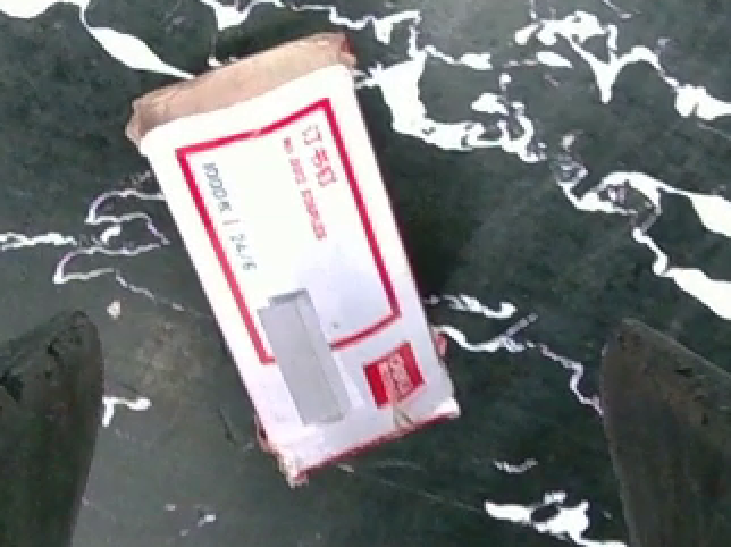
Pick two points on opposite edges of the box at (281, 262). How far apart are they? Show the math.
True size ≈ 3.3 cm
Edges: (207, 294), (394, 216)
Size in the image = sqrt((394 - 207)^2 + (294 - 216)^2) = 203 px
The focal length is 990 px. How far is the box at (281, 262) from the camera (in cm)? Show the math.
Depth = focal length * true size / size in the image = 990 * 3.3 / 203 = 16.1 cm
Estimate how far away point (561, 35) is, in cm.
17.8
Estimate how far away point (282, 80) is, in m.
0.154
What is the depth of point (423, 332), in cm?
17.5
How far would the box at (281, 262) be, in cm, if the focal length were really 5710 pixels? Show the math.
Depth = focal length * true size / size in the image = 5710 * 3.3 / 203 = 92.8 cm
